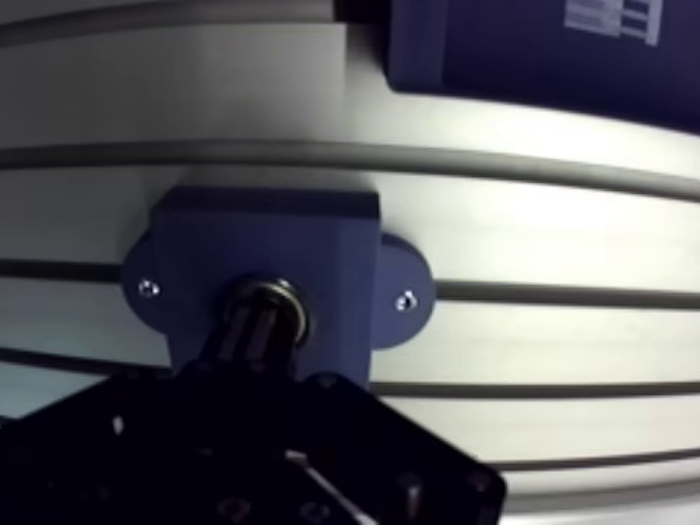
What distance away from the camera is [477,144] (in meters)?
0.176

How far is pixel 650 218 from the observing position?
185mm

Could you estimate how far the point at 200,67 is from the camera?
16.6 centimetres

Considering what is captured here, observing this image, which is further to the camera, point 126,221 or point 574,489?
point 574,489

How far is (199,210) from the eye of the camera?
0.166 m

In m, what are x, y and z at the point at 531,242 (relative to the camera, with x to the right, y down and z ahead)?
(0.067, -0.008, 0.192)

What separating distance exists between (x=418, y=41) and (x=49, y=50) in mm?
132

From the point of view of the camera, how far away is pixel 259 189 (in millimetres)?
183

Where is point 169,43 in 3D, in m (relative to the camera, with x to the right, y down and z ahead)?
(-0.061, -0.074, 0.163)

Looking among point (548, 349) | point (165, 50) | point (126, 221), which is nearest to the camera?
point (165, 50)

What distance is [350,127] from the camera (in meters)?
0.175

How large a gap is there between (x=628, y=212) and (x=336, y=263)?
0.113m

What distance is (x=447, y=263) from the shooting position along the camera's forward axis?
19.6cm

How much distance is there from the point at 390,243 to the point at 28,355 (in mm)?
188

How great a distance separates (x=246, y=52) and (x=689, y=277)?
19.6 cm

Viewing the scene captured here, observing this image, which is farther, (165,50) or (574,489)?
(574,489)

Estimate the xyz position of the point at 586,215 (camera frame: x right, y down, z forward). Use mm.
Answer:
(88, -18, 186)

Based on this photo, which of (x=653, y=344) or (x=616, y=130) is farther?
(x=653, y=344)

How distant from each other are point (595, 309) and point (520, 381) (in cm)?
4.6

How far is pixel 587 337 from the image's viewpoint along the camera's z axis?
0.210 metres

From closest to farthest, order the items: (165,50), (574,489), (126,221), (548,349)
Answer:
(165,50), (126,221), (548,349), (574,489)

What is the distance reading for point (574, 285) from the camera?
0.199 m

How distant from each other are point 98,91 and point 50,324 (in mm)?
110
